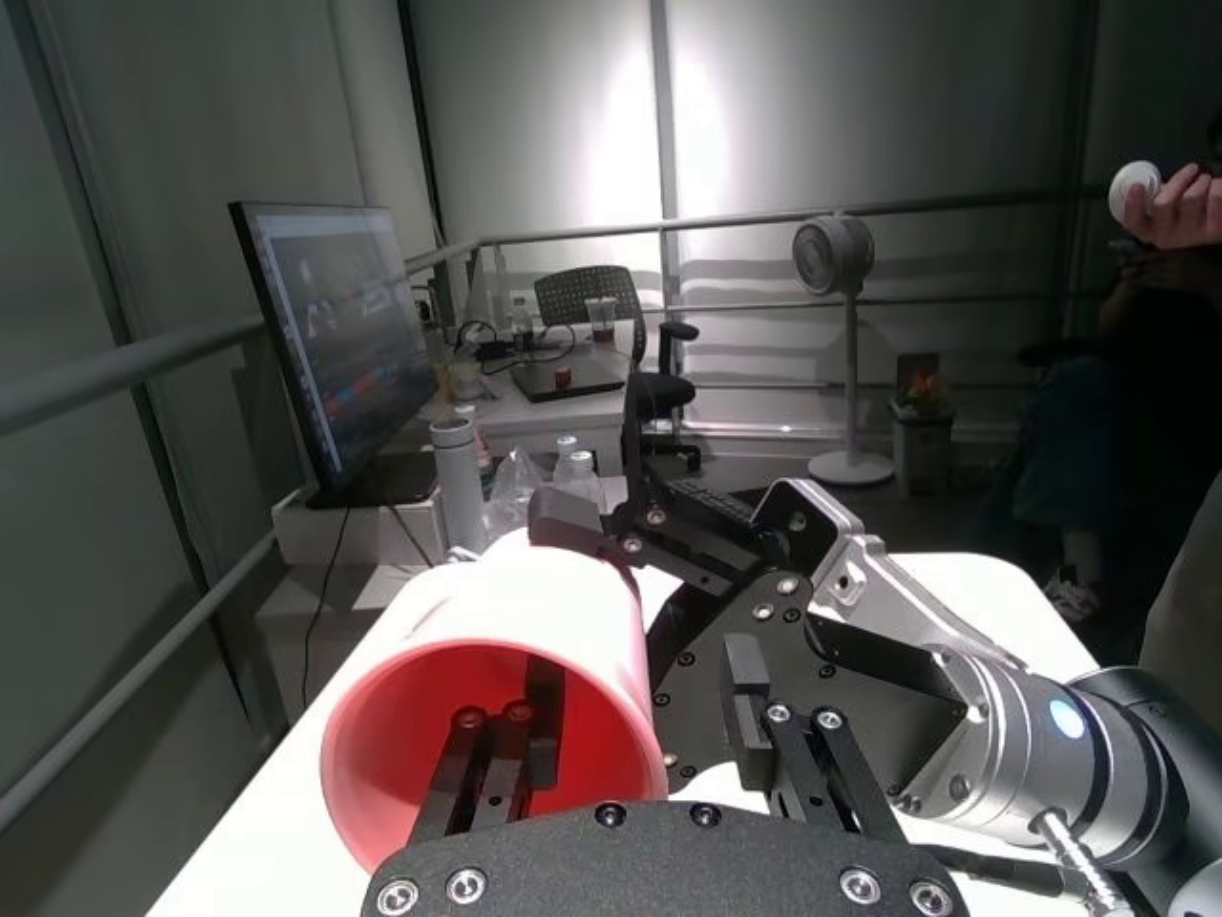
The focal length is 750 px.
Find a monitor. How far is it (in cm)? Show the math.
Location: (333, 287)
Edge pixels: (308, 207), (383, 441)
Apparent span = sqrt((383 - 308)^2 + (441 - 207)^2) = 246 px
Actual span: about 36.0 cm
Depth = focal length * actual span / apparent span = 750 * 36.0 / 246 = 109.8 cm
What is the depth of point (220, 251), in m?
1.56
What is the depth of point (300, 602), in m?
1.12
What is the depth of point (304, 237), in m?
1.04
